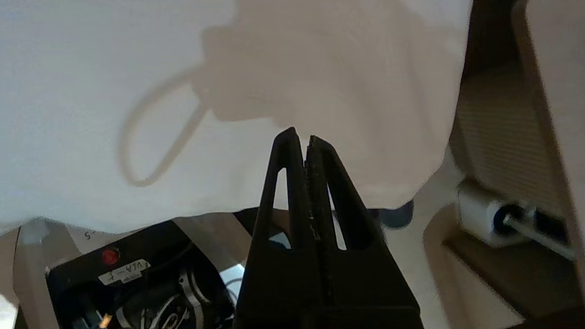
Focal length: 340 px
**I'm trying to figure out if the spot at (249, 193) or the duvet located at (99, 76) is closer to the camera. Which?**
The duvet located at (99, 76).

**If I'm looking through this camera, how far away is the spot at (411, 152)? Roughly is fine.**
10 inches.

**The spot at (220, 152) or the spot at (394, 165), which one's closer?**
The spot at (220, 152).

**Farther one, the spot at (65, 184) or the spot at (284, 21)?**
The spot at (65, 184).

